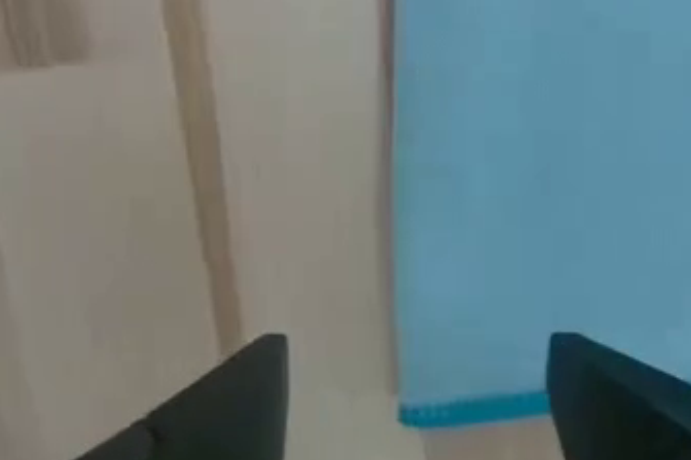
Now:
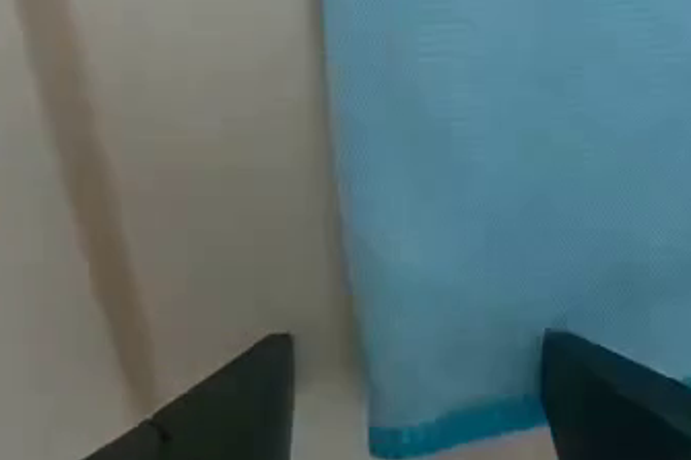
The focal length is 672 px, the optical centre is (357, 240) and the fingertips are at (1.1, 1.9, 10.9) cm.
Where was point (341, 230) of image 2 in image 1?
[391, 258]
